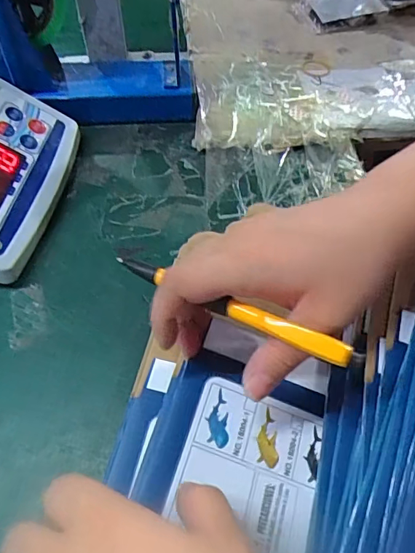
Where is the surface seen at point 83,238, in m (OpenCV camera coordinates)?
(-0.099, -0.030, 0.369)

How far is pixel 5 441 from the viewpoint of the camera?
27.8 centimetres

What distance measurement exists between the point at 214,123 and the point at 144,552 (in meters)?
0.38

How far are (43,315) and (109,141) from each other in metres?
0.19

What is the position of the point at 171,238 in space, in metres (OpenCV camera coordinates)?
(-0.029, -0.031, 0.376)

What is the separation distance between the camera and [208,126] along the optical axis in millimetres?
435

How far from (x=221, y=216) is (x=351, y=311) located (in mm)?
204

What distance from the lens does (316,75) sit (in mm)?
493

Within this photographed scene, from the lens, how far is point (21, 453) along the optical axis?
0.27 m

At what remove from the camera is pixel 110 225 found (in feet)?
1.24

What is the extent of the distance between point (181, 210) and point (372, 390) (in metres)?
0.23

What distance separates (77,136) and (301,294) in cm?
30.3

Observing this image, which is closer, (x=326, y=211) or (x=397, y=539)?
(x=397, y=539)

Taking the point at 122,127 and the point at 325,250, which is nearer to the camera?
the point at 325,250

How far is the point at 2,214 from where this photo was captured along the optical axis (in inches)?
13.57

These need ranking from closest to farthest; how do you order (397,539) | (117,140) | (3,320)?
(397,539)
(3,320)
(117,140)

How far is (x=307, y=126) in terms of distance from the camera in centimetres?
44.4

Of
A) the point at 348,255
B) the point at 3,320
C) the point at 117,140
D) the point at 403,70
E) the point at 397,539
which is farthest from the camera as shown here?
the point at 403,70

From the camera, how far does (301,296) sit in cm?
20.4

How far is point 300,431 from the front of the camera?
23.8 cm

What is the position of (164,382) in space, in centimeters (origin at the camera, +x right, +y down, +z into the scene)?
(-2.5, 6.1, 26.3)

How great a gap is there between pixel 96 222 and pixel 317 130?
0.746 feet

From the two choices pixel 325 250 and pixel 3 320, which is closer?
pixel 325 250
